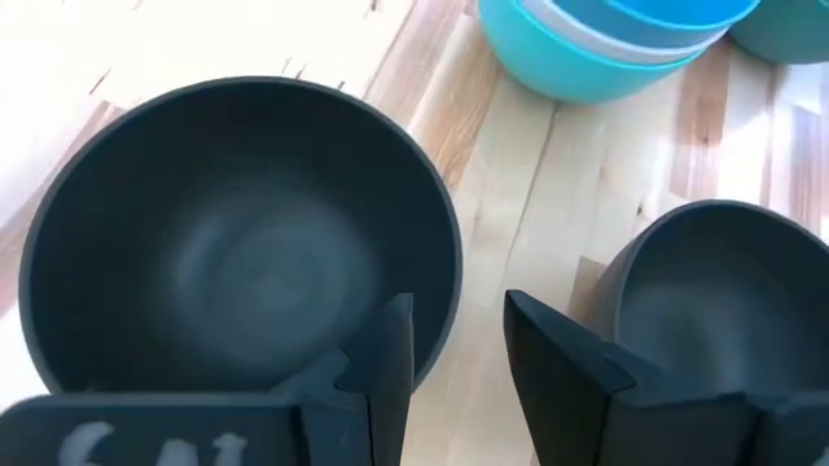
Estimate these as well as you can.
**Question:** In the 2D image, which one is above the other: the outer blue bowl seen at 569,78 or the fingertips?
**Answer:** The outer blue bowl seen at 569,78 appears above the fingertips in the 2D image.

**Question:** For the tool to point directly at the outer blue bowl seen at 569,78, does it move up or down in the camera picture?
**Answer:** Up from the camera's view.

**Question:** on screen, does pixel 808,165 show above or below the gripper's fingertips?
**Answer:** Pixel 808,165 appears above the gripper's fingertips in the 2D image.

